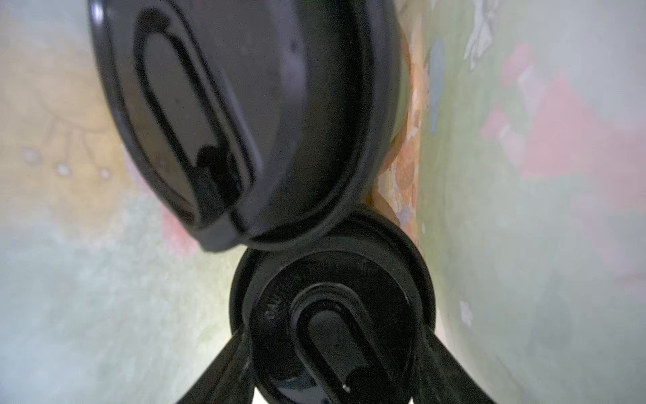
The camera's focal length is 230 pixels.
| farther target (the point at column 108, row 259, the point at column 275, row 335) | point at column 108, row 259 |
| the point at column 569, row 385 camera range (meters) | 0.247 |
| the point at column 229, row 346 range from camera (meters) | 0.072 |
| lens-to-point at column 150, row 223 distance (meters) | 0.216 |
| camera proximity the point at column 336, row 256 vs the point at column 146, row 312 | point at column 336, row 256 |
